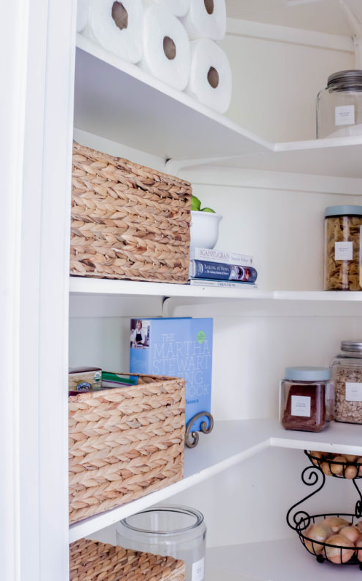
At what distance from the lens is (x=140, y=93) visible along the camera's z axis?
1082 millimetres

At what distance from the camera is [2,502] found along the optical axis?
72 centimetres

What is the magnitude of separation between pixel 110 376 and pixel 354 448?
0.64 meters

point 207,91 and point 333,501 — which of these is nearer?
point 207,91

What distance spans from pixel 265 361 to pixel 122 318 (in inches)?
21.5

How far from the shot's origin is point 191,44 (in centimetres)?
125

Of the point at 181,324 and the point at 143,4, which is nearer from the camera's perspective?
the point at 143,4

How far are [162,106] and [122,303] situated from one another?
50 cm

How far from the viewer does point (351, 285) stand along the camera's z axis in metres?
1.63

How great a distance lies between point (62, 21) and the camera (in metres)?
0.79

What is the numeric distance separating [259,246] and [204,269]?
0.57 meters

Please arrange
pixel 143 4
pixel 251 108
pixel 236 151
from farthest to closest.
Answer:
1. pixel 251 108
2. pixel 236 151
3. pixel 143 4

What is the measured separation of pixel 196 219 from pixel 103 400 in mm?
559

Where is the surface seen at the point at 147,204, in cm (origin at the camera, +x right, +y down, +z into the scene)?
(-6, -15, 105)

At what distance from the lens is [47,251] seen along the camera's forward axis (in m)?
0.77

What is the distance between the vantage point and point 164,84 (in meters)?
1.07

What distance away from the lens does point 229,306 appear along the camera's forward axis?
5.94ft

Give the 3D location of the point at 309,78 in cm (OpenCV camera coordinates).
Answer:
(39, -64, 185)

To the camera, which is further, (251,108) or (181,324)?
(251,108)

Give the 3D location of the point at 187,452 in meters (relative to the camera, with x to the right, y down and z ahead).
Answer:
(0.01, 0.35, 1.34)

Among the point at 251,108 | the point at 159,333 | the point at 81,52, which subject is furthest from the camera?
the point at 251,108

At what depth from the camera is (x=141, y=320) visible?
1294mm

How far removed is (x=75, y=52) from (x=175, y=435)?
2.09ft
